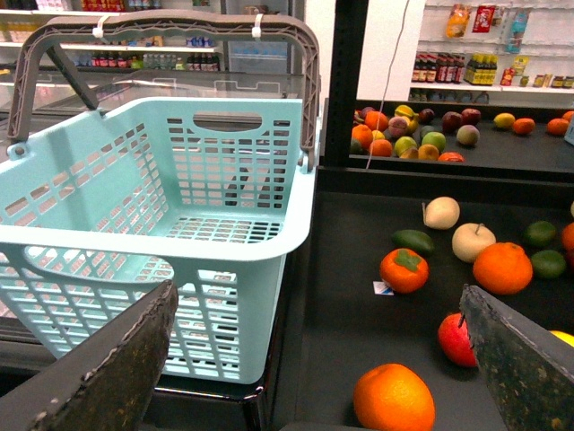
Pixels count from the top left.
* **nearest pick (the surface at (464, 129), the surface at (136, 381)):** surface at (136, 381)
* **nearest pick (the surface at (462, 136), the surface at (388, 386)):** surface at (388, 386)
* **nearest pick (the surface at (91, 109), the surface at (292, 213)):** surface at (292, 213)
* **the surface at (279, 156) distance from viewpoint (millimeters):** 532
* **3D distance between the surface at (462, 136) and the surface at (91, 109) (millimeters):** 1322
